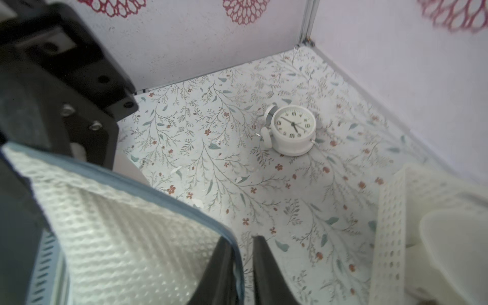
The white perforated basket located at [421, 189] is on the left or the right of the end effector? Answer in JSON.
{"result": "right"}
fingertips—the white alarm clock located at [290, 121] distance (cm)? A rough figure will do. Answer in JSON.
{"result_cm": 36}
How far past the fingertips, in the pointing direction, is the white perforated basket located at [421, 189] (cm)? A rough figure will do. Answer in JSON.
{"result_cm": 19}
